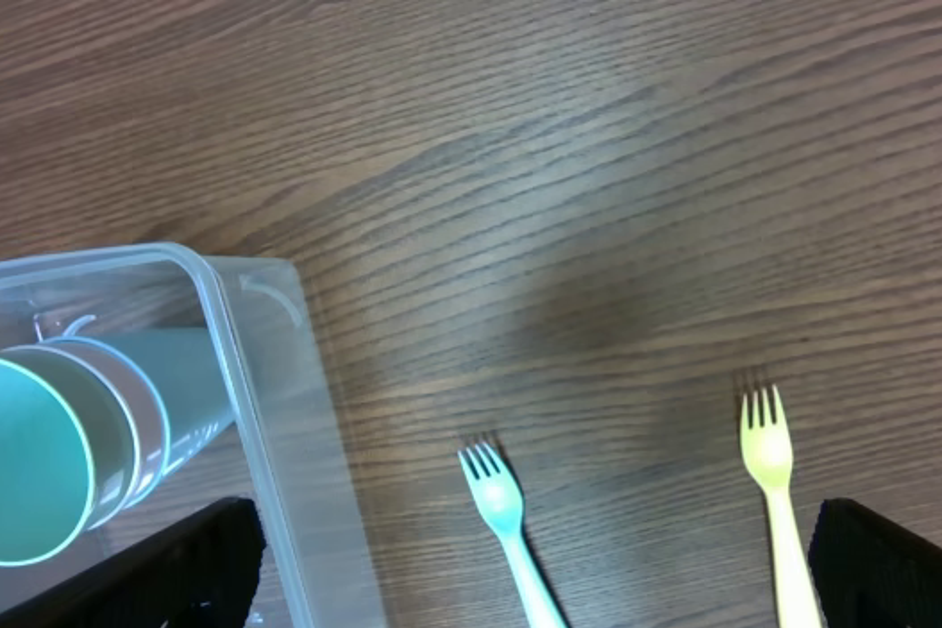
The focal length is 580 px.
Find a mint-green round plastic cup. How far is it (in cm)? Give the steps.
Position in the image: (25, 453)
Edge pixels: (27, 369), (27, 564)
Apparent size = 564 - 369 = 195 px
Real size ≈ 7.1 cm
Depth = focal length * real size / apparent size = 580 * 7.1 / 195 = 21.1 cm
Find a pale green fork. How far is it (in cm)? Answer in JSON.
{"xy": [765, 437], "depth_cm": 30.1}
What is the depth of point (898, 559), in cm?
7.3
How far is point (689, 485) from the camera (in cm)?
31.5
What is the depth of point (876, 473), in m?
0.306
